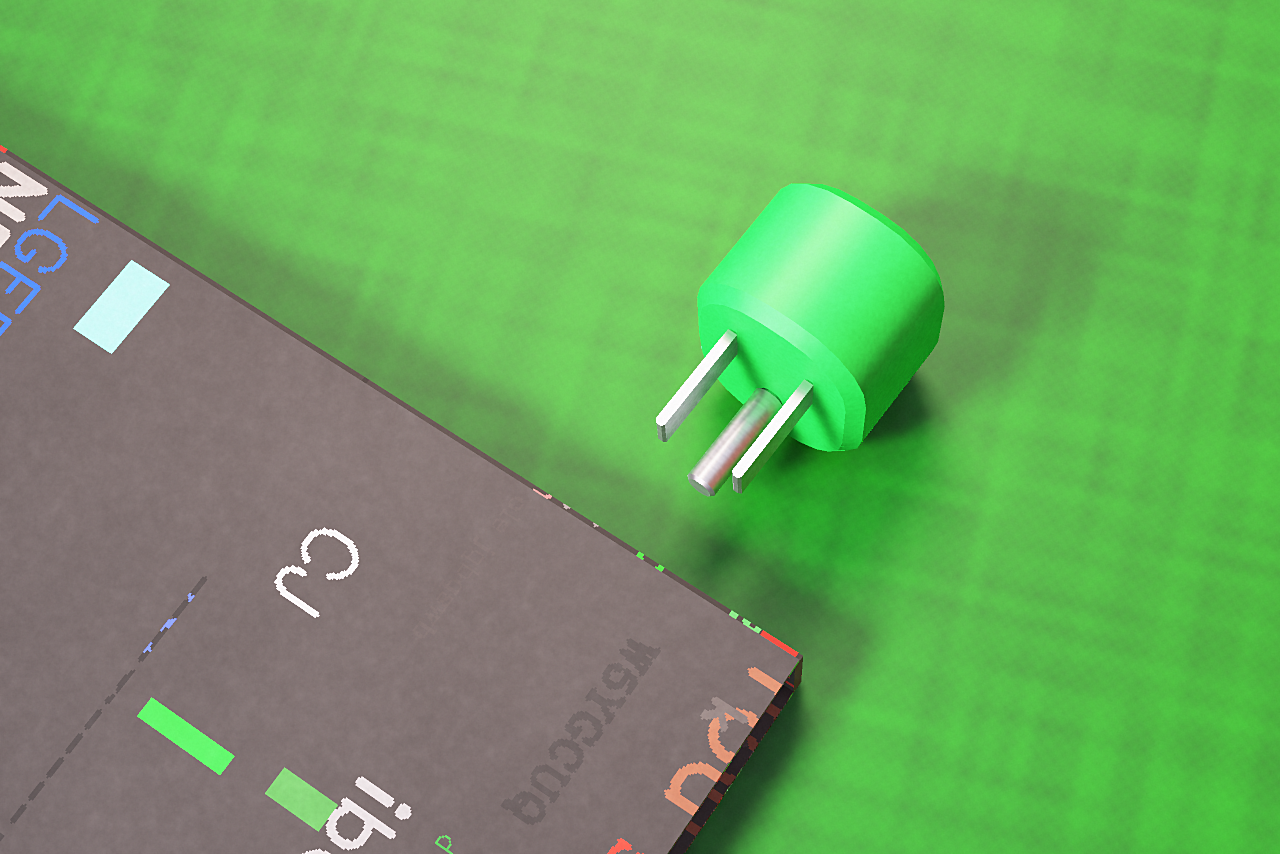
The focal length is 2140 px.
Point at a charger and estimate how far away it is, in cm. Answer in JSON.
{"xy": [808, 331], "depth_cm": 28.0}
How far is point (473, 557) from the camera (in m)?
0.29
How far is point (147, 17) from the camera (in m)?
0.35
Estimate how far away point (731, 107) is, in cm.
33.5
